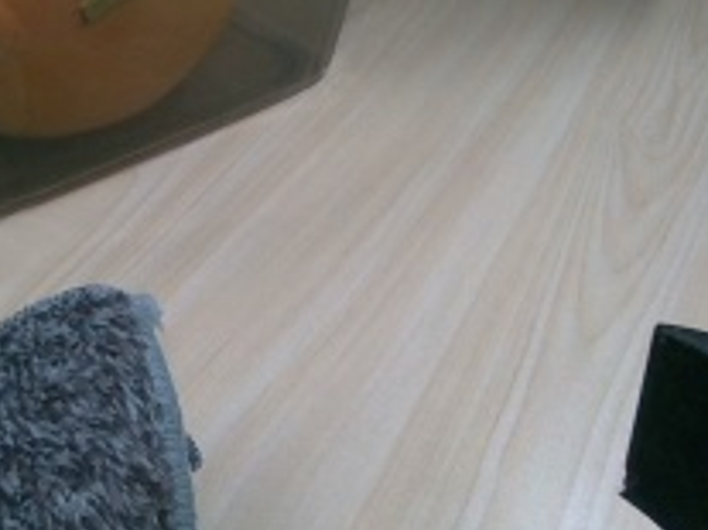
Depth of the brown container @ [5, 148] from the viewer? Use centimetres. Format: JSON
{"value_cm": 22.9}
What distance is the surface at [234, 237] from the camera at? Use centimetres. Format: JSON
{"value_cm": 25.6}
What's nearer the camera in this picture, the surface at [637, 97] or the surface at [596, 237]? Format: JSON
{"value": "surface at [596, 237]"}
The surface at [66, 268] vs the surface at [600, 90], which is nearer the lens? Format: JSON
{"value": "surface at [66, 268]"}
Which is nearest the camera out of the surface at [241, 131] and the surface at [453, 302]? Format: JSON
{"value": "surface at [453, 302]"}
